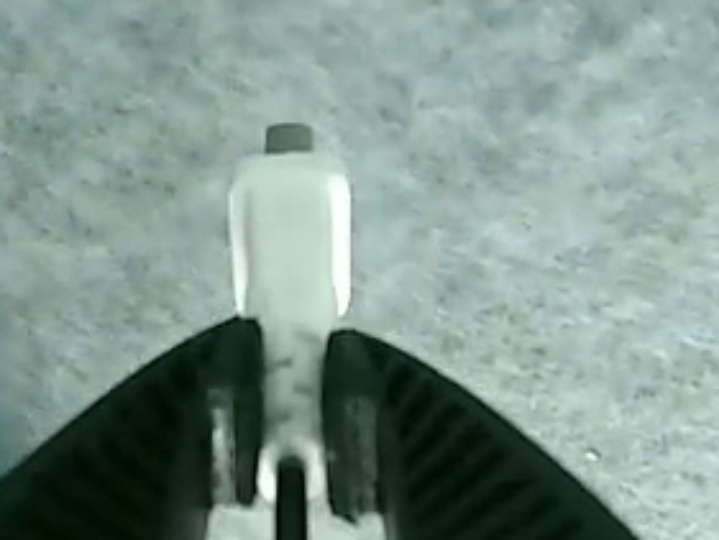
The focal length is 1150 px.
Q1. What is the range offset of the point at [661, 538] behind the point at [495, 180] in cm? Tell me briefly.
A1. Roughly 4.9 cm.

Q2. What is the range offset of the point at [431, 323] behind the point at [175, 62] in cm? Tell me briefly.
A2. Roughly 2.9 cm.

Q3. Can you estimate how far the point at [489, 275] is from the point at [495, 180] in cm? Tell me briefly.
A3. About 2.0 cm.

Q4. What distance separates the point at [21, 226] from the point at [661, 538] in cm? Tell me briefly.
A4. About 14.0 cm apart.

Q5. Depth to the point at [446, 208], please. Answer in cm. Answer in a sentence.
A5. It's about 19.5 cm away.

